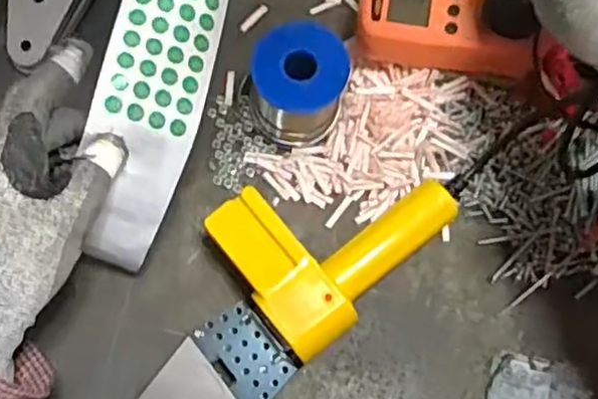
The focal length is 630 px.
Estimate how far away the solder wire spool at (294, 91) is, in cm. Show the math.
Edge pixels: (299, 20), (299, 145)
Real size ≈ 8.9 cm
Apparent size = 145 − 20 = 125 px
Depth = focal length × real size ÷ apparent size = 630 × 8.9 ÷ 125 = 44.9 cm
